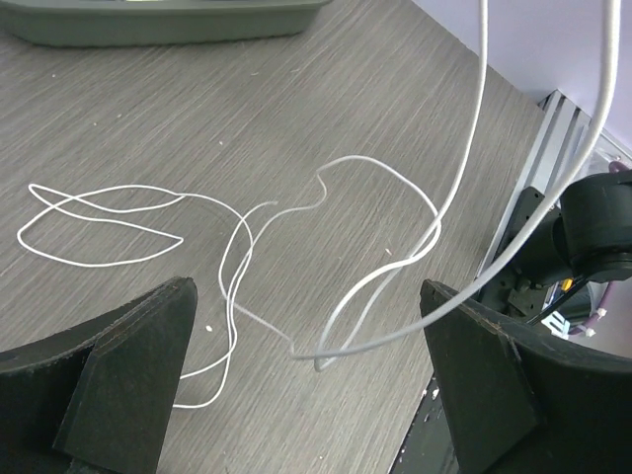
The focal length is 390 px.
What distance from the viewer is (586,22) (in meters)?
0.498

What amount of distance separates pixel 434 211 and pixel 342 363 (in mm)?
196

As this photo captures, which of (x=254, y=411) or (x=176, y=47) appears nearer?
(x=254, y=411)

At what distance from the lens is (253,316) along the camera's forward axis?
324mm

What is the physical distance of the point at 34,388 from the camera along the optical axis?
0.062 meters

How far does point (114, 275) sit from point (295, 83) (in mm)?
268

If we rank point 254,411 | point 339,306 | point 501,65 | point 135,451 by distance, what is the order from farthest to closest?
point 501,65, point 339,306, point 254,411, point 135,451

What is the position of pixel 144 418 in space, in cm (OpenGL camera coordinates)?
(-4.6, -4.8, -10.3)

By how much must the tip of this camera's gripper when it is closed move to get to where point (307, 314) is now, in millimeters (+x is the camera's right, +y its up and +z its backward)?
(-5, -48, -190)

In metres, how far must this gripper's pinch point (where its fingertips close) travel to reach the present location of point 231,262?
0.196

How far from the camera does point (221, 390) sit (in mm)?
297

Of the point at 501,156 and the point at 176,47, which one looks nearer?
the point at 176,47

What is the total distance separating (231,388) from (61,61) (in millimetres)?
321

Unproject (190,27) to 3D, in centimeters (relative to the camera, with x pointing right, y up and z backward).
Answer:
(-11.9, 19.9, -36.0)

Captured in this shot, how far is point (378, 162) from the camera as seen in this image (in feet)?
1.381

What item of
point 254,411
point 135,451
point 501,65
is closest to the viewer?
point 135,451

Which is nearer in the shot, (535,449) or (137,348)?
(535,449)

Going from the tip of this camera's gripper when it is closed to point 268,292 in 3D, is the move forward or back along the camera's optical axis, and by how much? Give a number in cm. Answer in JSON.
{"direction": "forward", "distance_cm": 18.5}

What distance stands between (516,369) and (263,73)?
0.401m

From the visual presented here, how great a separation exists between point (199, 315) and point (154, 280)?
45 mm

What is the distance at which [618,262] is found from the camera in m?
0.311

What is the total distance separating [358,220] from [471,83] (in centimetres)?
28.8

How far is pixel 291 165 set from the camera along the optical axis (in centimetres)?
38.5

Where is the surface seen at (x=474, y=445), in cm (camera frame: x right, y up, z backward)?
(4.1, -5.4, -10.0)

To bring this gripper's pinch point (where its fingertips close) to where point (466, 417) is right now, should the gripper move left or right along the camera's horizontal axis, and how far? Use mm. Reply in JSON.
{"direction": "right", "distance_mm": 44}

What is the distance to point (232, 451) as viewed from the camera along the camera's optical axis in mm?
285

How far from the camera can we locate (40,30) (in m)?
0.315
